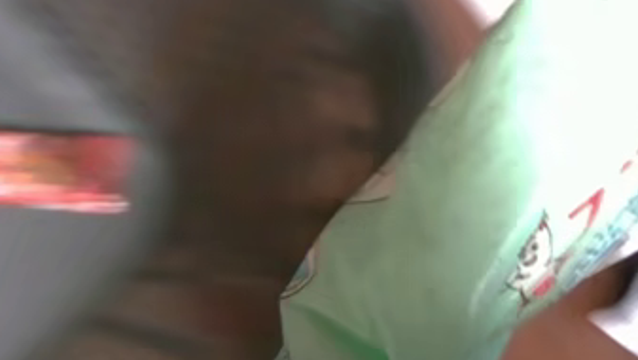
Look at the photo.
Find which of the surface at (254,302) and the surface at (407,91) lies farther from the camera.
surface at (407,91)
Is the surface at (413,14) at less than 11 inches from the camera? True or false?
false
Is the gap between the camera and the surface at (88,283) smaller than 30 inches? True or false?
true
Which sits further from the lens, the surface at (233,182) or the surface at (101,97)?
surface at (233,182)
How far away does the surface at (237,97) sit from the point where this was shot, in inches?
20.0
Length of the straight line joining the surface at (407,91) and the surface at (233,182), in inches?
7.8
